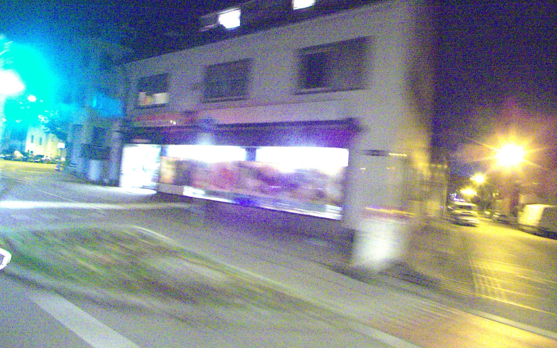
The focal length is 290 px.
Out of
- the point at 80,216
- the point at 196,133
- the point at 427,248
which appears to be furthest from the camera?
the point at 196,133

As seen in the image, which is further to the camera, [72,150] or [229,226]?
[72,150]

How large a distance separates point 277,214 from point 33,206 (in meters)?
6.86

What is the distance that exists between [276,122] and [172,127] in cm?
655

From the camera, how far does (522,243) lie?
15.9 meters

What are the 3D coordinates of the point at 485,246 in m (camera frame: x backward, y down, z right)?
(-13.04, 2.84, 9.39)

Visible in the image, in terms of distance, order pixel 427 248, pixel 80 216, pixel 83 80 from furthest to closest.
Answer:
pixel 83 80 → pixel 427 248 → pixel 80 216

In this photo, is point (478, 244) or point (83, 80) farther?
point (83, 80)

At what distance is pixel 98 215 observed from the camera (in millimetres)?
7414

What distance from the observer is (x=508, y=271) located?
790 centimetres

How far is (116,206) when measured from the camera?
31.1 feet

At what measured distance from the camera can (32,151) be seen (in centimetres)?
5560

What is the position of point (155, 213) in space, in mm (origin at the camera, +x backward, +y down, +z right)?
(-9078, 983, -3951)

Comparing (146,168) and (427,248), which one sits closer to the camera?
(427,248)

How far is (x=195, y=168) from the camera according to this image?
12513 mm

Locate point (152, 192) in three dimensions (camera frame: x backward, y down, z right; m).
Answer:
(-14.24, 0.51, -6.34)

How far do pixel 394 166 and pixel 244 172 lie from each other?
17.7 ft

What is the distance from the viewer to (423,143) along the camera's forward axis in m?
15.5

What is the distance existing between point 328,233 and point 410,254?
2467 millimetres

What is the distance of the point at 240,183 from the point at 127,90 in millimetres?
10138

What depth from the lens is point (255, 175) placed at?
1083 cm

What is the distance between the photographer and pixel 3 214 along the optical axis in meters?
6.13

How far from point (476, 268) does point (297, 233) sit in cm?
502
